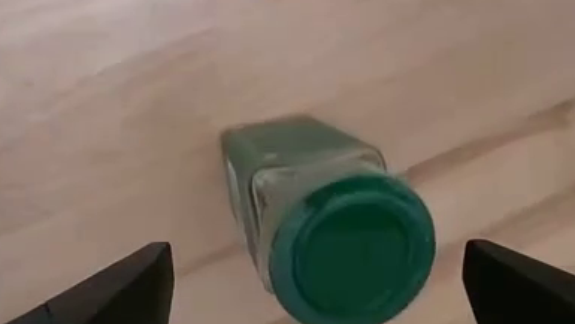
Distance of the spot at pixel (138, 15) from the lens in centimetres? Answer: about 19 cm
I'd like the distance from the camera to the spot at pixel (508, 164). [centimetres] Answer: about 25 cm
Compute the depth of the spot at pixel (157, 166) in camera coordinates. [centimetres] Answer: about 21 cm
